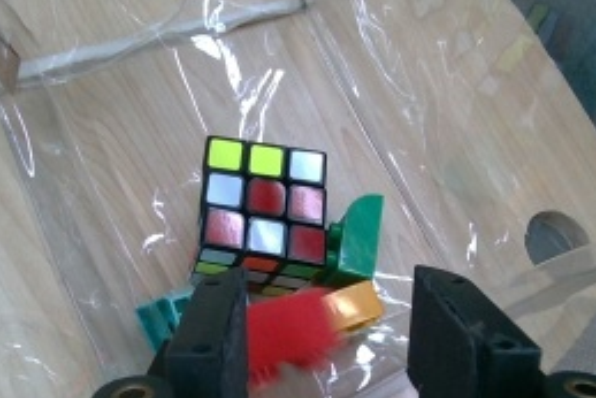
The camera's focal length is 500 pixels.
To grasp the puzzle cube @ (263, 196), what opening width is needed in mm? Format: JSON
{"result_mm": 53}
